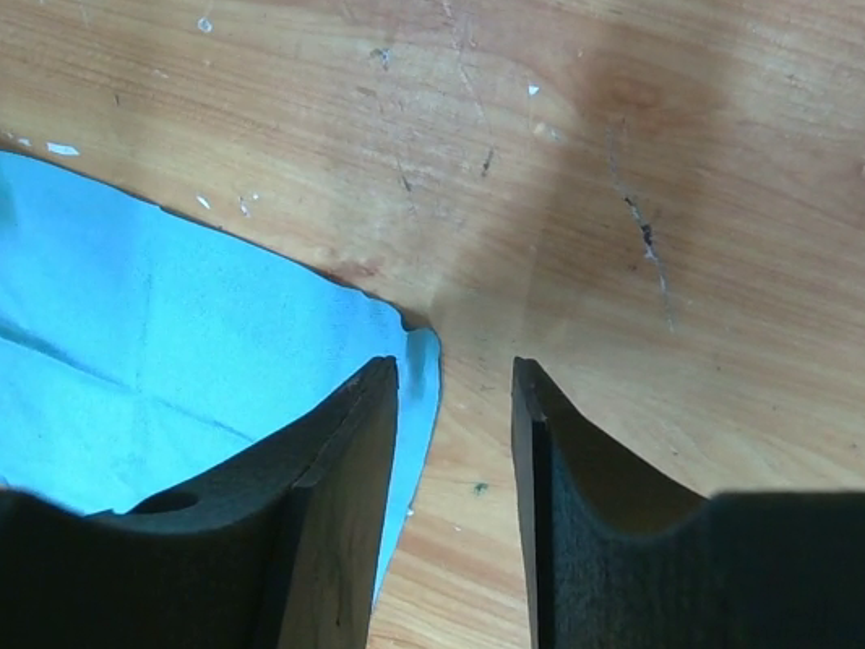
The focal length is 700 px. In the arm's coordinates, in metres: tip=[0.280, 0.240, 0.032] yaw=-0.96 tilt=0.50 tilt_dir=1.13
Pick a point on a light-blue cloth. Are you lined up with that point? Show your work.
Light-blue cloth: at (169, 341)
Going straight down, the gripper lands at: (470, 345)
Gap right in the image ≈ -0.083 m
Gap up in the image ≈ -0.011 m
Image right, in the arm's axes = (cos(yaw), sin(yaw)) = (cos(-0.96), sin(-0.96)) = (0.574, -0.819)
Image up, in the arm's axes = (-sin(yaw), cos(yaw)) = (0.819, 0.574)
Move = gap right × image right + gap up × image up = -0.083 × (0.574, -0.819) + (-0.011) × (0.819, 0.574) = (-0.057, 0.062) m
Target = tip + move = (0.280, 0.240) + (-0.057, 0.062) = (0.223, 0.302) m
Length of the move = √((-0.057)² + 0.062²) = 0.084 m
Lined up (within 0.02 m)? 0.084 ≥ 0.02, so no
